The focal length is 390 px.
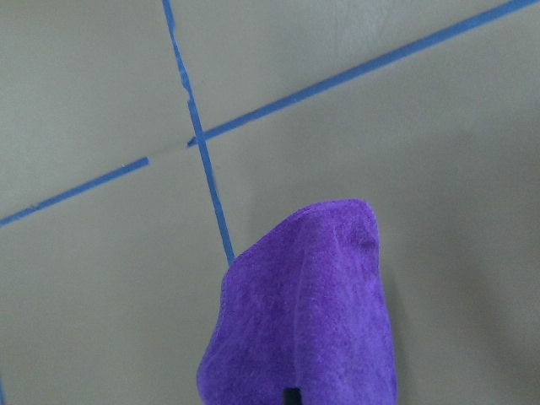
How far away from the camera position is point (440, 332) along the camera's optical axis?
33.5cm

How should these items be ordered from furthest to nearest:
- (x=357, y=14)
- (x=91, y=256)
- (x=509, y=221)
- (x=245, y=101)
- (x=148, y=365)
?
1. (x=91, y=256)
2. (x=148, y=365)
3. (x=245, y=101)
4. (x=357, y=14)
5. (x=509, y=221)

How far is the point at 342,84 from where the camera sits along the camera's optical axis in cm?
37.7

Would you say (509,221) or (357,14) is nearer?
(509,221)

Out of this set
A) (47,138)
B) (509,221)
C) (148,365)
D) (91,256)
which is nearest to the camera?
(509,221)

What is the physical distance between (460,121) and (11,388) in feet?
2.10

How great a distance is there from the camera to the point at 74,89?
0.50 m

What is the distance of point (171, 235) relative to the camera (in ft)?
1.45

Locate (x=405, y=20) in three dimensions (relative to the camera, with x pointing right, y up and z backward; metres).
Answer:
(0.124, 0.166, -0.359)

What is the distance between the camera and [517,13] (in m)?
0.33

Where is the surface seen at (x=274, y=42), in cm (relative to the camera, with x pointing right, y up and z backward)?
(0.4, 16.5, -40.5)

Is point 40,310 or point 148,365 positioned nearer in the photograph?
point 148,365

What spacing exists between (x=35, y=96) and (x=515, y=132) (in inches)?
22.29

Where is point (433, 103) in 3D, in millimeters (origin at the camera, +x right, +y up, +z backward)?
(145, 87, -348)

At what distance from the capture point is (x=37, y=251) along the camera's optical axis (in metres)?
0.52

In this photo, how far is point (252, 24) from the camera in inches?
16.30

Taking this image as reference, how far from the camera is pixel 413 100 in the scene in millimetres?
354

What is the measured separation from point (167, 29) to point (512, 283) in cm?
43.6

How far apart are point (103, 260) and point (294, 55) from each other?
326mm

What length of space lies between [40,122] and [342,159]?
0.41m

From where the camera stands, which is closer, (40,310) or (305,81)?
(305,81)

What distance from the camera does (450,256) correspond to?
1.104ft

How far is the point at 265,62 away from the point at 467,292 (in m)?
0.29
